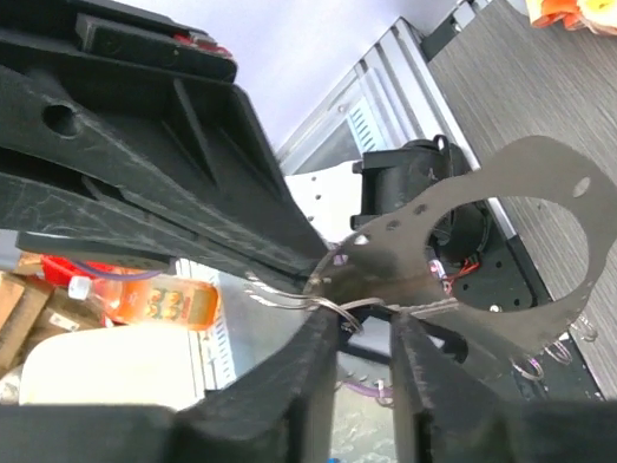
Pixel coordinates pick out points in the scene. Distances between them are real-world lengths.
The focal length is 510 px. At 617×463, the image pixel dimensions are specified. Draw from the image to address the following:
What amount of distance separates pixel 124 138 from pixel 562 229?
1.267 ft

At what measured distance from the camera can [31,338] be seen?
2.846m

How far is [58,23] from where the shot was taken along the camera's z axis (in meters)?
0.166

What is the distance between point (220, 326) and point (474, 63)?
1.739ft

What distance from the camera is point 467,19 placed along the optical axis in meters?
0.585

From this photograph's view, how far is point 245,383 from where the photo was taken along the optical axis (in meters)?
0.090

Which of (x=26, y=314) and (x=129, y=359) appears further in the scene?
(x=26, y=314)

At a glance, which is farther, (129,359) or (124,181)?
(129,359)

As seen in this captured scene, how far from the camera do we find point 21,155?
150mm

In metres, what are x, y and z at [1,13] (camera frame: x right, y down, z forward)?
(-0.086, -0.061, 0.158)

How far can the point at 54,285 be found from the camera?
2875mm

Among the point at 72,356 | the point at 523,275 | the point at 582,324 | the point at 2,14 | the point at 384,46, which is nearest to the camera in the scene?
the point at 2,14

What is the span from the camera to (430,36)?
0.630 metres

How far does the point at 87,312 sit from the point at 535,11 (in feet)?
9.453

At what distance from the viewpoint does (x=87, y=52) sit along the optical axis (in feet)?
0.527

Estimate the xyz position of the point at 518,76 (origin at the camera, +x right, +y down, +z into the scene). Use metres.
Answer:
(0.210, -0.155, 0.492)

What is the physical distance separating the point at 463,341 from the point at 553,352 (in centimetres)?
28.9
